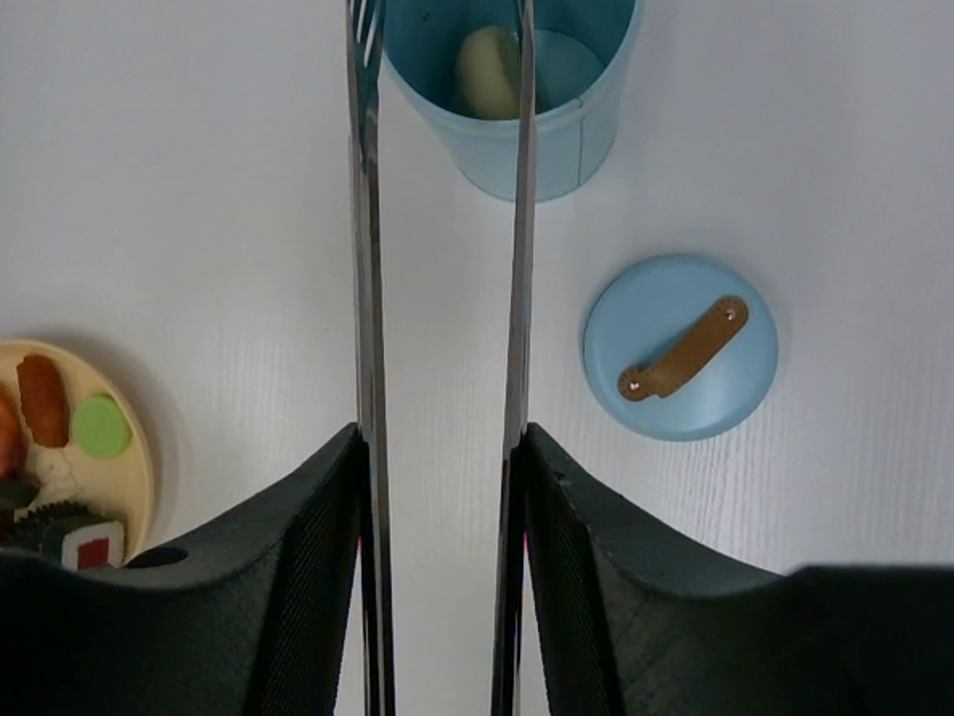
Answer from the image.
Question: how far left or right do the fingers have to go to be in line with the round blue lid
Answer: 11.1 cm right

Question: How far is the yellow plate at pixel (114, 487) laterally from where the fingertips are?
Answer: 23.8 cm left

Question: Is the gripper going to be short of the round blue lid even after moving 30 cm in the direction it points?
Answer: No

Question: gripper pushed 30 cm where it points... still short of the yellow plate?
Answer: No

